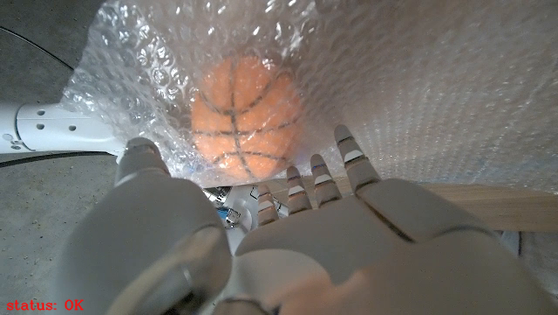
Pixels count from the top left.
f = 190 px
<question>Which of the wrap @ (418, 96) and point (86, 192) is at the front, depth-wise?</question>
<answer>The wrap @ (418, 96), by the look of it.</answer>
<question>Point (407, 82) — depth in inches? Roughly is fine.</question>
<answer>I'd estimate 7 in.</answer>
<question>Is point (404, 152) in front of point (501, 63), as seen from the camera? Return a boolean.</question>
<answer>False</answer>
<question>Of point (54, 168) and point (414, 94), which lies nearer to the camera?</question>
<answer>Point (414, 94), by the look of it.</answer>
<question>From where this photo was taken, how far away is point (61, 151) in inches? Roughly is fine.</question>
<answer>I'd estimate 11 in.</answer>
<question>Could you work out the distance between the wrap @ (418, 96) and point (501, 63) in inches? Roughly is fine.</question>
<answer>The distance is about 2 in.</answer>
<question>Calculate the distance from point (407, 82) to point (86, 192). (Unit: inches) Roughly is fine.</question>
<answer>32 in</answer>
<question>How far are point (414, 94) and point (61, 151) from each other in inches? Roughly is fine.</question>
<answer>Around 18 in, point to point.</answer>
